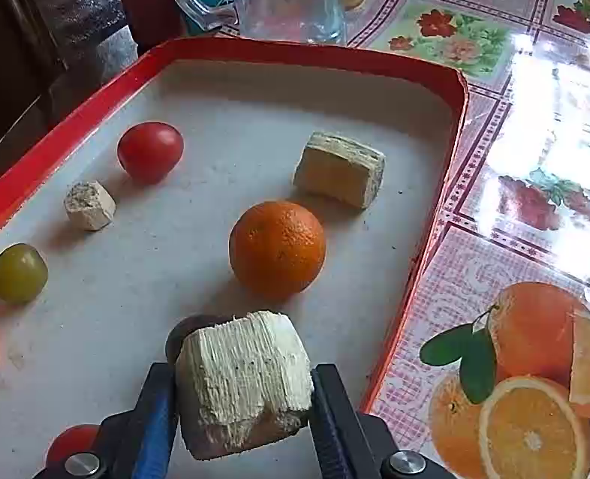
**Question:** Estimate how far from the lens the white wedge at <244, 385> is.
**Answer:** 3.8 inches.

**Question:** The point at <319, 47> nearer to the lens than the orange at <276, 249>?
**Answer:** Nope.

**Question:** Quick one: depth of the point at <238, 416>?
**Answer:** 3.7 inches.

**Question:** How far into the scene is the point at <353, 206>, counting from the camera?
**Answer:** 8.1 inches.

